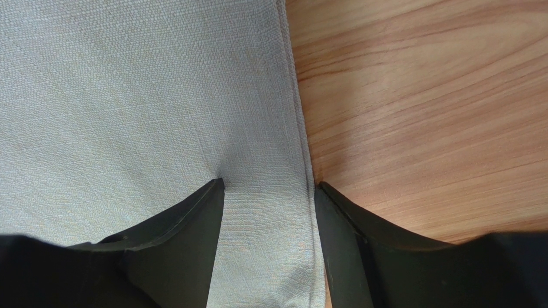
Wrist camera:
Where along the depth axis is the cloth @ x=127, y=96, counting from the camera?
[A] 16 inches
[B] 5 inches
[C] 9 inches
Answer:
[B]
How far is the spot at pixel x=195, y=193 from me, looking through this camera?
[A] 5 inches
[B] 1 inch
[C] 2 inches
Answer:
[A]
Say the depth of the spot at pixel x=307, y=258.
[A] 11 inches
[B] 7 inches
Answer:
[B]
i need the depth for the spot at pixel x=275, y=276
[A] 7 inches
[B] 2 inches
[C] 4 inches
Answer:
[A]
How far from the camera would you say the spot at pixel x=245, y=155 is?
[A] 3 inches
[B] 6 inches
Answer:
[B]
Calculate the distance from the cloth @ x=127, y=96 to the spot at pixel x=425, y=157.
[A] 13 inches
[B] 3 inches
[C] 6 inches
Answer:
[C]
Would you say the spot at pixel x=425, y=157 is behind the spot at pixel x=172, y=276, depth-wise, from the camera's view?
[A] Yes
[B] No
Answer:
[A]
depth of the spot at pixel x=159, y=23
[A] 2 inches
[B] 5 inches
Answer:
[B]
